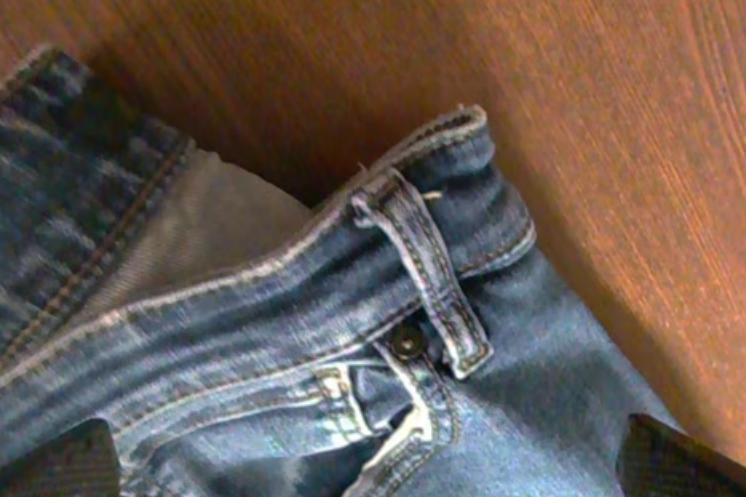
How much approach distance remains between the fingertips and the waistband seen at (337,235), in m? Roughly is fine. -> 0.04 metres
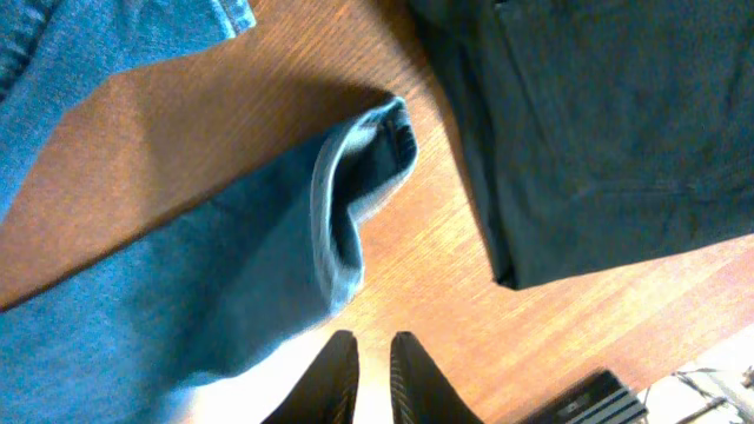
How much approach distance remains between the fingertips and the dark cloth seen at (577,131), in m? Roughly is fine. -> 0.12 metres
